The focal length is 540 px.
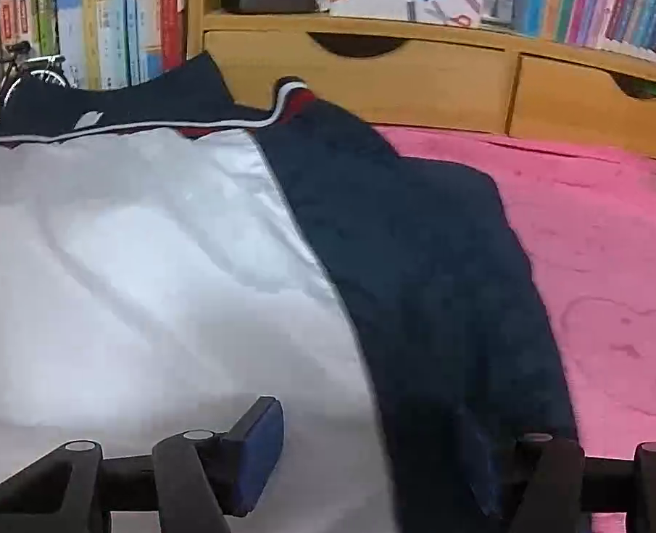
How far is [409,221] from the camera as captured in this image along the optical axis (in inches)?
8.84

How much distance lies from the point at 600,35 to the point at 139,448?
0.454 metres

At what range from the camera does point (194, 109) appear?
1.056 ft

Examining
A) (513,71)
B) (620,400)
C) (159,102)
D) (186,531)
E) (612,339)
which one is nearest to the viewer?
(186,531)

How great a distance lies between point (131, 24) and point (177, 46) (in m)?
0.061

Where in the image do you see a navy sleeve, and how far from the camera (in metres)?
(433, 281), 0.196 metres

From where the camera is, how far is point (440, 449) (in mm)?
141

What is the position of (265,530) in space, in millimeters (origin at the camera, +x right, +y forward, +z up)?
(-16, 122, -64)

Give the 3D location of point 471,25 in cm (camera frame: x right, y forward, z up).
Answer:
(10.5, 37.2, 18.2)

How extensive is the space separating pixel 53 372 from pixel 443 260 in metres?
0.146

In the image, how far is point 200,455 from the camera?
93 millimetres

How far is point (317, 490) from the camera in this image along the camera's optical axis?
13.2 cm

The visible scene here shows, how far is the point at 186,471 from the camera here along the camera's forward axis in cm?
8.3

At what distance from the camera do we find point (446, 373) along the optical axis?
16.3 centimetres

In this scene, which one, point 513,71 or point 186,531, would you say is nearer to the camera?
point 186,531

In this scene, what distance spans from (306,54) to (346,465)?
0.319 m

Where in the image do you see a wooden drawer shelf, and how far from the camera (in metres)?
(470, 85), 0.390 metres

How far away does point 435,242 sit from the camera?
21.4 cm

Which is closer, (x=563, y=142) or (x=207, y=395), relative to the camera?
(x=207, y=395)
